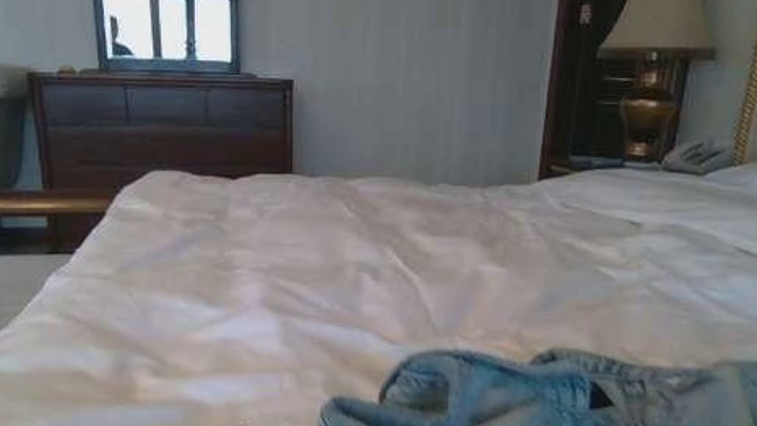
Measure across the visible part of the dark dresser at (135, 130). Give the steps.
True size ≈ 112.2 cm
Opposite edges: (38, 130), (291, 130)
Apparent size = 291 - 38 = 253 px
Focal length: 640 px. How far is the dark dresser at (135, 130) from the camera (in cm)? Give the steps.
Depth = focal length * true size / apparent size = 640 * 112.2 / 253 = 283.8 cm
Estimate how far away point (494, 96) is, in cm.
371.1
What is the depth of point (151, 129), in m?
2.917
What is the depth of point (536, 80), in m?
3.735
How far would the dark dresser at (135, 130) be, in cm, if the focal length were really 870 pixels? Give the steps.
Depth = focal length * true size / apparent size = 870 * 112.2 / 253 = 385.8 cm
